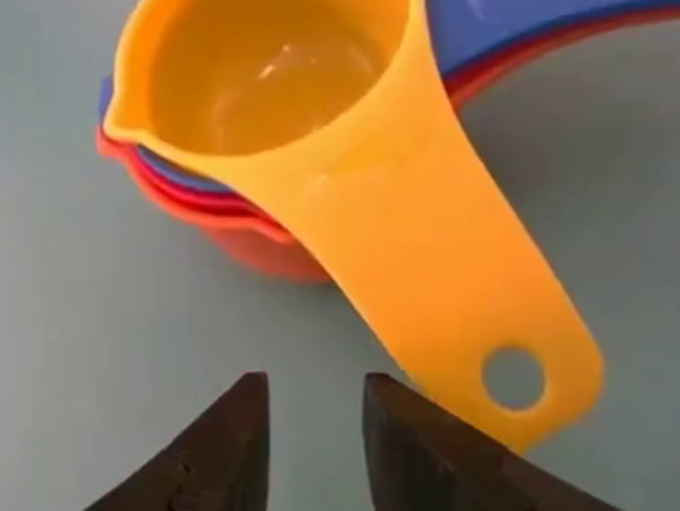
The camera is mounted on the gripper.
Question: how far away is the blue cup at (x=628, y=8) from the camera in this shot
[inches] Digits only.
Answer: 4.5

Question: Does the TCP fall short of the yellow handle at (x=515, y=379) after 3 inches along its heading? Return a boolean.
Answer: False

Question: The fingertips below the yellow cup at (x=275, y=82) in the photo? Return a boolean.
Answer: True

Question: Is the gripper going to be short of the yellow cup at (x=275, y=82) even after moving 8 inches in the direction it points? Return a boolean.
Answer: False

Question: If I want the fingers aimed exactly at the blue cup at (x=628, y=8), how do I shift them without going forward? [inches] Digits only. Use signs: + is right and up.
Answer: [+2.4, +2.7]

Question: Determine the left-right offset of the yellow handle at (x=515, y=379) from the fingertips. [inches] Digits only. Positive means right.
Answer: +2.0

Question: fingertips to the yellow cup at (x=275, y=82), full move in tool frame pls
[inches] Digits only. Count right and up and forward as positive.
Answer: [-0.3, +2.1, +3.1]

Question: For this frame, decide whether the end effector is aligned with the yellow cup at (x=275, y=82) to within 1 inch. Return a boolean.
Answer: False

